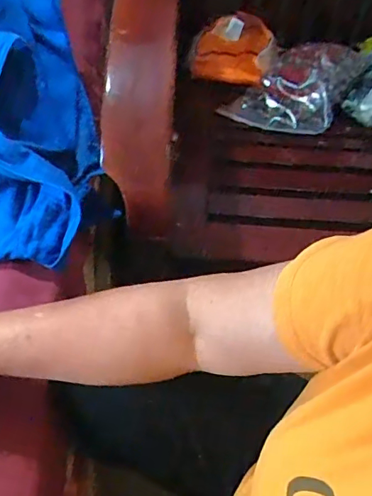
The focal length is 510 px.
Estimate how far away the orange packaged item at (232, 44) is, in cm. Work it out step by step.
Endpoints: (189, 51), (277, 51)
True size ≈ 15.0 cm
Size in pixels = 277 − 189 = 88 px
Depth = focal length × true size ÷ size in pixels = 510 × 15.0 ÷ 88 = 86.9 cm
